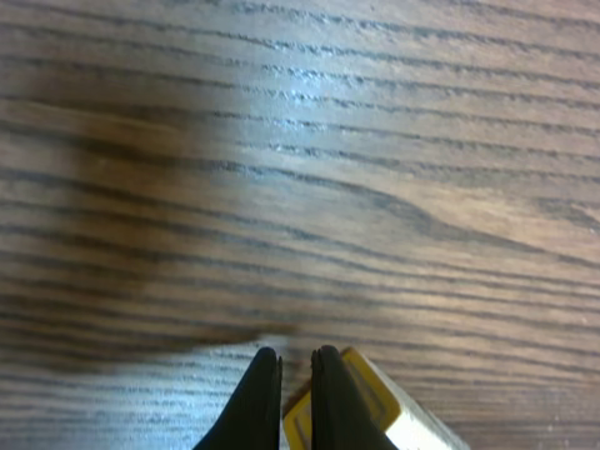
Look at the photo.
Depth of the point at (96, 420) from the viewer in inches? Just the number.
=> 3.9
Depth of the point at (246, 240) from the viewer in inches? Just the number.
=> 3.9
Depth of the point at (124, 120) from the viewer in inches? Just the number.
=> 3.5
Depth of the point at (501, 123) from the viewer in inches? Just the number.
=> 4.4
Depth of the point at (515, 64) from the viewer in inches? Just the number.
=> 4.3
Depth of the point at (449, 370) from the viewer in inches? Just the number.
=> 4.9
